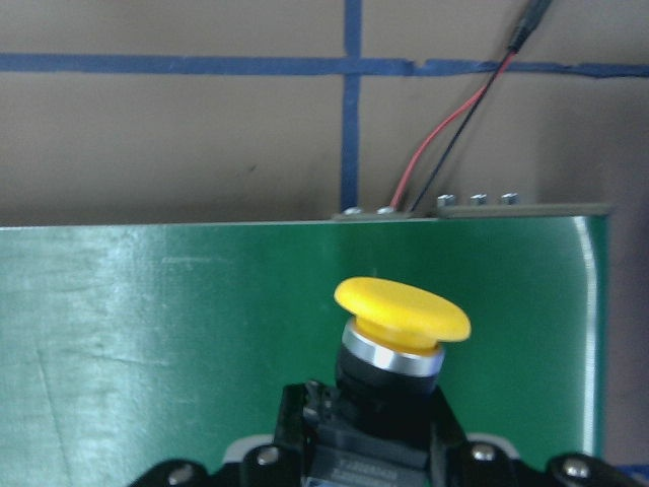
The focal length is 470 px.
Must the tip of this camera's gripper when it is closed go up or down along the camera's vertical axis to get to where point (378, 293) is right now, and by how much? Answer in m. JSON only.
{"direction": "up", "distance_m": 0.042}

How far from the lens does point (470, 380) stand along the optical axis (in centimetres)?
23.4

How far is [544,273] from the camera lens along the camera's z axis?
0.233m

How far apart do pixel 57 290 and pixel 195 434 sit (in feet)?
0.310

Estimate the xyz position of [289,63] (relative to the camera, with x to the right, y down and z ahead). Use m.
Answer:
(-0.023, -0.111, 0.291)

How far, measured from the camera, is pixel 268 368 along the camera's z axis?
0.229 metres

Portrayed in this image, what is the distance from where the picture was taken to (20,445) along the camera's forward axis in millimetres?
223

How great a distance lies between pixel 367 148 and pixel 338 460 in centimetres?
20.5

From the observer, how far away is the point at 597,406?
0.239 meters

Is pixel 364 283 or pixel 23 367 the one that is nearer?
pixel 364 283

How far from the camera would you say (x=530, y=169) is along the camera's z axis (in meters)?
0.303

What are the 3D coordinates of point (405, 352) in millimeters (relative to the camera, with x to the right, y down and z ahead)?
(23, 32, 137)

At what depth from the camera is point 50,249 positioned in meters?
0.220

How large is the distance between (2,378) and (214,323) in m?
0.103

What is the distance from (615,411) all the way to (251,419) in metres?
0.245

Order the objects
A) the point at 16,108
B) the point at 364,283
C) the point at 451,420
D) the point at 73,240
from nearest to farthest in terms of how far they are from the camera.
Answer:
the point at 451,420
the point at 364,283
the point at 73,240
the point at 16,108

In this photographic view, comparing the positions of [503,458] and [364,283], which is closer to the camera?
[503,458]

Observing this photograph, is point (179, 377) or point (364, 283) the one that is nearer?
point (364, 283)

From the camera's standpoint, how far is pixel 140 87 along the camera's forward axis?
0.287 meters

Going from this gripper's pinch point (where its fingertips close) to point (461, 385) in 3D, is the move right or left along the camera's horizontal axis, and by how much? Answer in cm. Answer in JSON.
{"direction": "right", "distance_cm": 5.5}

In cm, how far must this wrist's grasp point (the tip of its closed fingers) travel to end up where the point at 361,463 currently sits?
2.9

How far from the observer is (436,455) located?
0.126 metres

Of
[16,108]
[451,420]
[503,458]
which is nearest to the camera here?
[503,458]

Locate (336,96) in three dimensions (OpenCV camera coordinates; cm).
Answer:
(0.6, -9.1, 29.4)

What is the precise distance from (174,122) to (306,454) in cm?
22.4

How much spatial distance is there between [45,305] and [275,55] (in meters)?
0.190

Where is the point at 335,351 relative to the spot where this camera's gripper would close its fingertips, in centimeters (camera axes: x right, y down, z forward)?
(-0.8, -0.5, 7.0)
